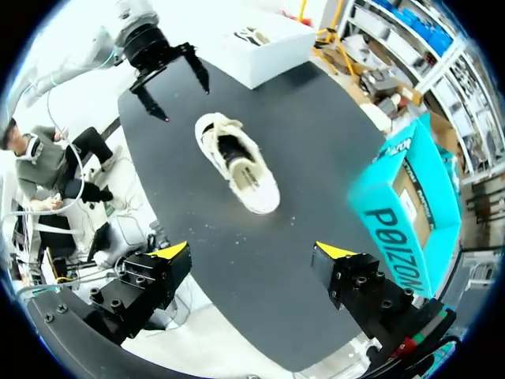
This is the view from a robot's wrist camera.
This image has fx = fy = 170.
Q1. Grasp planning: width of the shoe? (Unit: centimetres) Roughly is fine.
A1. 9

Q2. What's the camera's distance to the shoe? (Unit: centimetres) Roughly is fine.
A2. 29

